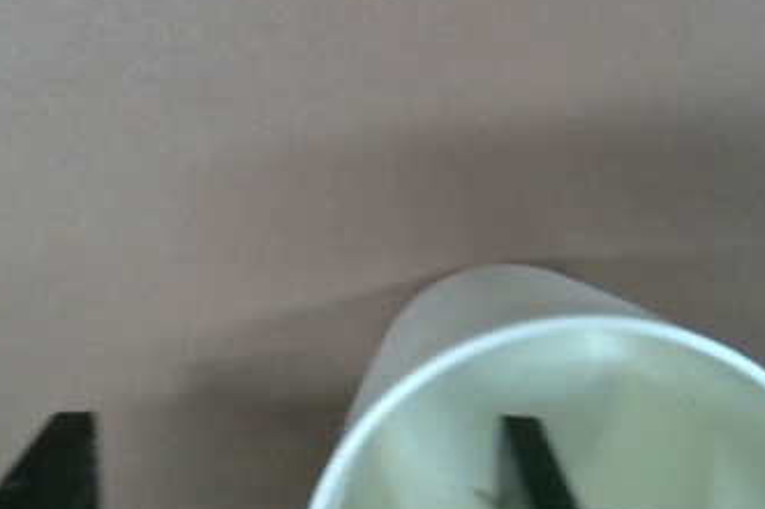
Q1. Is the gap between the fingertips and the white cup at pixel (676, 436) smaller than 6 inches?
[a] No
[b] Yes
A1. b

